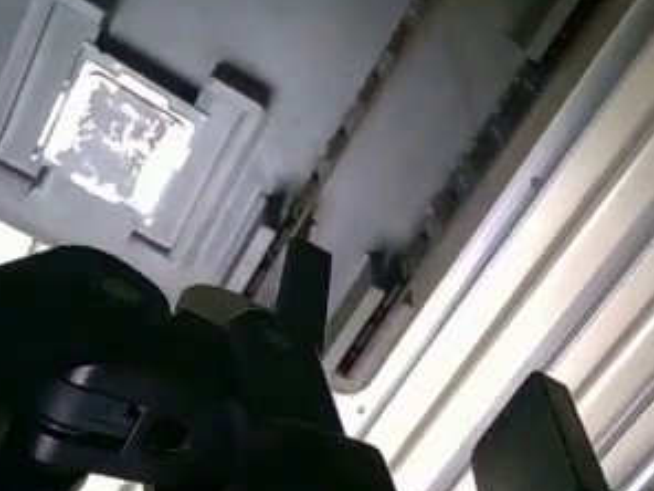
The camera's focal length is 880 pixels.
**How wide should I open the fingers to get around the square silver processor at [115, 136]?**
Best guess: 3.6 cm.

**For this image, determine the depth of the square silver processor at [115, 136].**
I'd say 23.9 cm.

